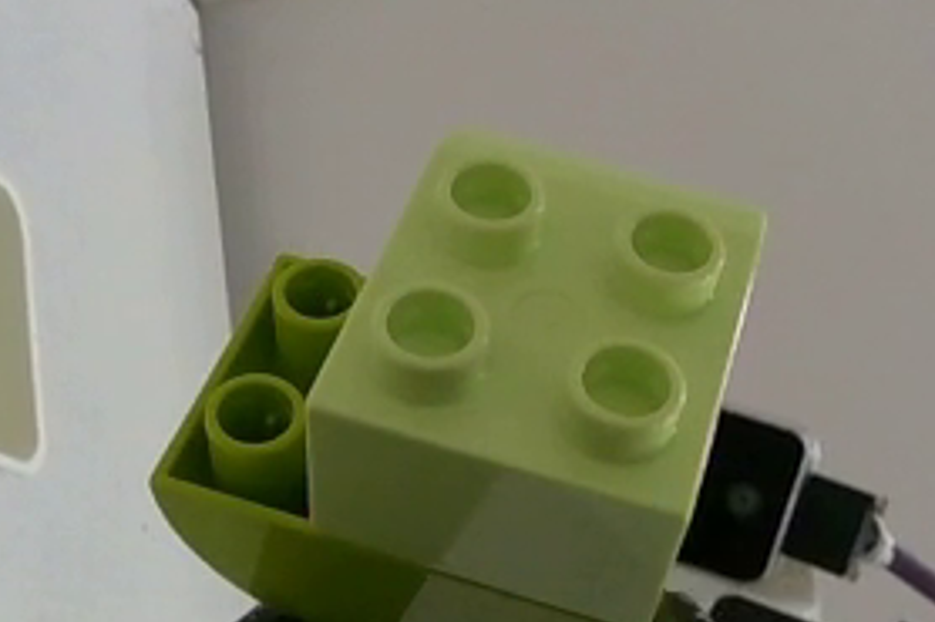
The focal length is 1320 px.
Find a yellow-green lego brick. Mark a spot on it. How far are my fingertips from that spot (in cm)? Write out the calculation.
Where the fingertips would meet: at (499, 616), depth ≈ 14.9 cm
Yellow-green lego brick: at (512, 405), depth ≈ 10.5 cm
Forward = object depth − fingertip depth = 10.5 − 14.9 = -4.4 cm
Right of the fingertips ≈ 0.3 cm
Down from the fingertips ≈ -2.2 cm
Distance = √(forward² + right² + down²) = √((-4.4)² + 0.3² + (-2.2)²) = 4.9 cm
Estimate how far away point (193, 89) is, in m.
0.855
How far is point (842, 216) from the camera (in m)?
0.871
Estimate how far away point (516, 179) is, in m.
0.115
